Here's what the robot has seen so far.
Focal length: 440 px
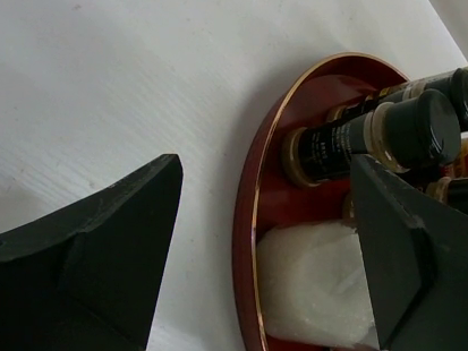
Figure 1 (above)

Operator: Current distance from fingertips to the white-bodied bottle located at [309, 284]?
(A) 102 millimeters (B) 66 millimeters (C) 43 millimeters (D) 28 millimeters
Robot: A
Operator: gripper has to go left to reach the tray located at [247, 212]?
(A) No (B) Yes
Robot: B
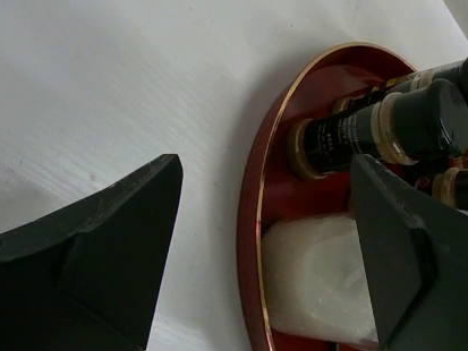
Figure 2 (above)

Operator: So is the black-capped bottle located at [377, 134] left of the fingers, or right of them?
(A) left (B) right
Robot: B
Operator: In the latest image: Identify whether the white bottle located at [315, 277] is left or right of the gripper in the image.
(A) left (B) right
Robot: B
